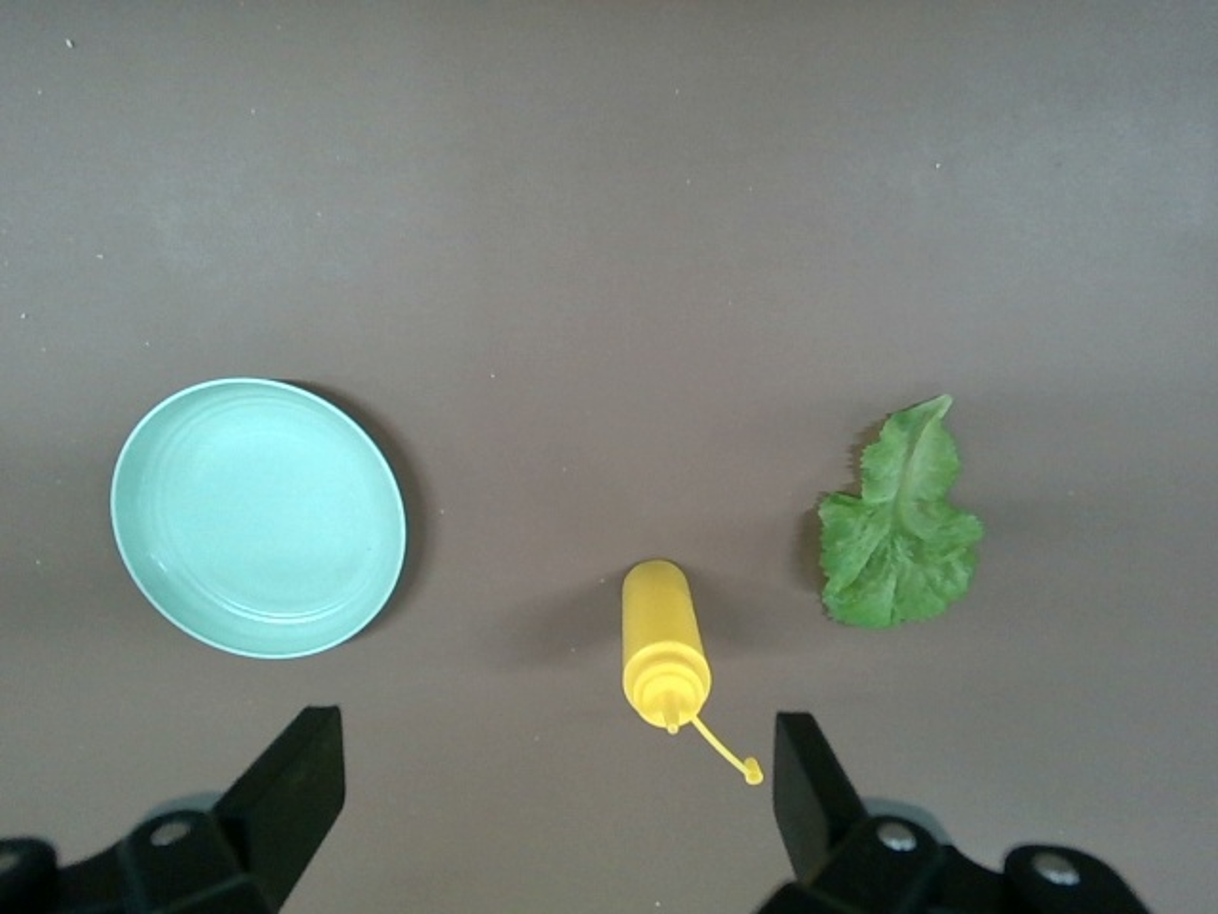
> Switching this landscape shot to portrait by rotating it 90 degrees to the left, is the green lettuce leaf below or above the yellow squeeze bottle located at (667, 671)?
above
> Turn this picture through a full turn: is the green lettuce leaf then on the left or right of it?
right
